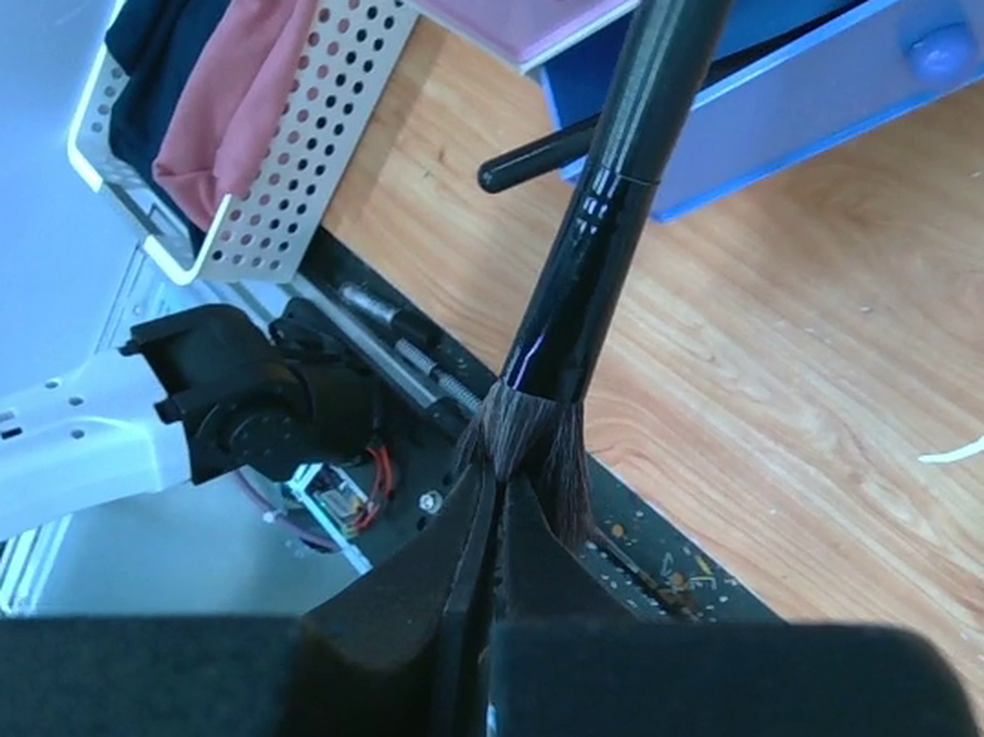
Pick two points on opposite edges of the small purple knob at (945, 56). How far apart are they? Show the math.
Actual span: about 1.9 cm
Opposite edges: (913, 67), (977, 46)
Apparent span = sqrt((977 - 913)^2 + (67 - 46)^2) = 67 px
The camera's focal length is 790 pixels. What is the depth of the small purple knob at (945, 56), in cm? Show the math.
Depth = focal length * actual span / apparent span = 790 * 1.9 / 67 = 22.4 cm
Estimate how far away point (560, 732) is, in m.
0.03
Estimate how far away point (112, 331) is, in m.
0.70
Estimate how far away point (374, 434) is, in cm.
49.2
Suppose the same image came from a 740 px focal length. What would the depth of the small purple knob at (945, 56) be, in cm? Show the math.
Depth = focal length * actual span / apparent span = 740 * 1.9 / 67 = 21.0 cm
